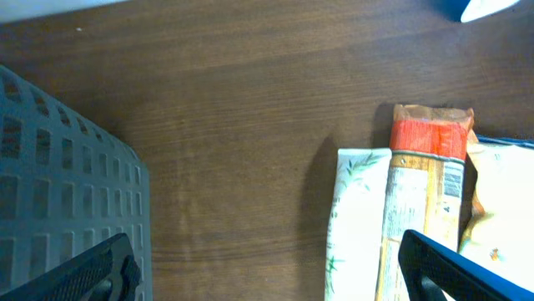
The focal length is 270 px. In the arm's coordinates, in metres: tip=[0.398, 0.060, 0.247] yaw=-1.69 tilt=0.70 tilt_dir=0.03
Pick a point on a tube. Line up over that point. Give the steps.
Tube: at (356, 216)
Going straight down, the gripper lands at: (290, 225)
Gap right in the image ≈ 0.074 m
Gap up in the image ≈ 0.012 m
Image right, in the arm's axes = (cos(yaw), sin(yaw)) = (cos(-1.69), sin(-1.69)) = (-0.119, -0.993)
Image up, in the arm's axes = (-sin(yaw), cos(yaw)) = (0.993, -0.119)
Move = gap right · image right + gap up · image up = 0.074 · (-0.119, -0.993) + 0.012 · (0.993, -0.119) = (0.003, -0.075) m
New position = tip + move = (0.398, 0.060) + (0.003, -0.075) = (0.401, -0.015) m
Length of the move = √(0.003² + (-0.075)²) = 0.075 m
Lined up before the move (within 0.02 m)? 0.075 ≥ 0.02, so no
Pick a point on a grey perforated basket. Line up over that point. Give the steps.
Grey perforated basket: at (75, 200)
Going straight down, the gripper lands at: (290, 225)
Gap right in the image ≈ -0.165 m
Gap up in the image ≈ 0.021 m
Image right, in the arm's axes = (cos(yaw), sin(yaw)) = (cos(-1.69), sin(-1.69)) = (-0.119, -0.993)
Image up, in the arm's axes = (-sin(yaw), cos(yaw)) = (0.993, -0.119)
Move = gap right · image right + gap up · image up = -0.165 · (-0.119, -0.993) + 0.021 · (0.993, -0.119) = (0.040, 0.161) m
New position = tip + move = (0.398, 0.060) + (0.040, 0.161) = (0.438, 0.221) m
Length of the move = √(0.040² + 0.161²) = 0.166 m
Lined up before the move (within 0.02 m)? 0.166 ≥ 0.02, so no
